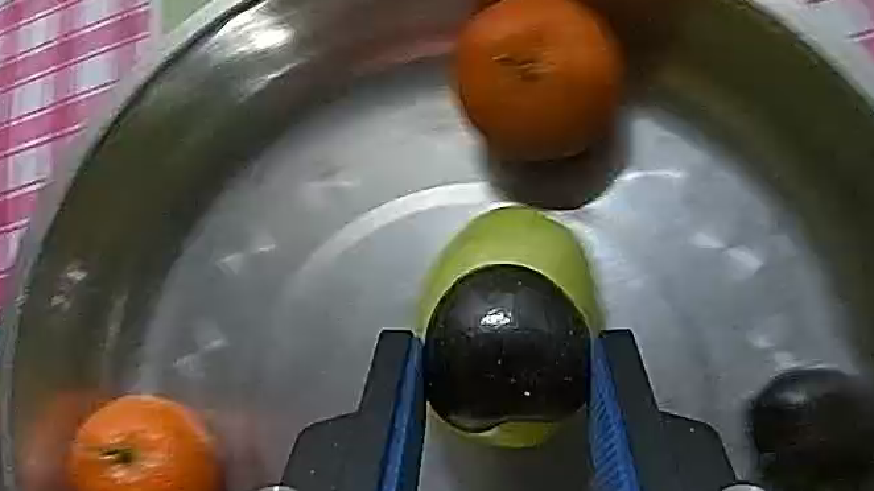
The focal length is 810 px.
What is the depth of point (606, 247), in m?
0.19
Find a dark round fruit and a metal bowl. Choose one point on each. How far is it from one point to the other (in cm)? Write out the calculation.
Dark round fruit: at (503, 333), depth ≈ 11.6 cm
Metal bowl: at (254, 214), depth ≈ 20.9 cm
Difference across the image ≈ 6.6 cm
Depth difference = 20.9 − 11.6 = 9.3 cm
Total distance = √(difference across the image² + depth difference²) = √(6.6² + 9.3²) = 11.4 cm
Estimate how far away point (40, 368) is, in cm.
17.5
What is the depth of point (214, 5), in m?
0.20
